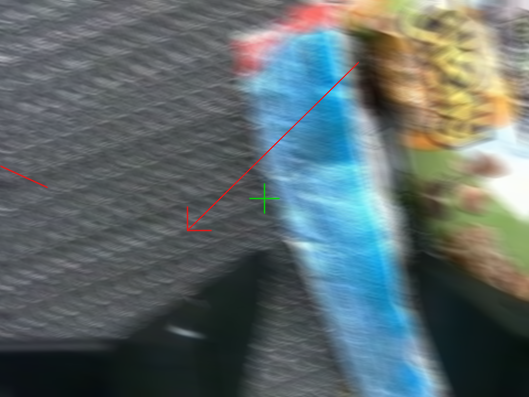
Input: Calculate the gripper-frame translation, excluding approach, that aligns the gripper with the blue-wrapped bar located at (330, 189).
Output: Left: 0.004m and up: 0.028m
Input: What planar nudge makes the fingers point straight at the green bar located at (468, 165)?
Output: Right: 0.030m and up: 0.034m
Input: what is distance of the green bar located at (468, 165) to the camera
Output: 0.087m
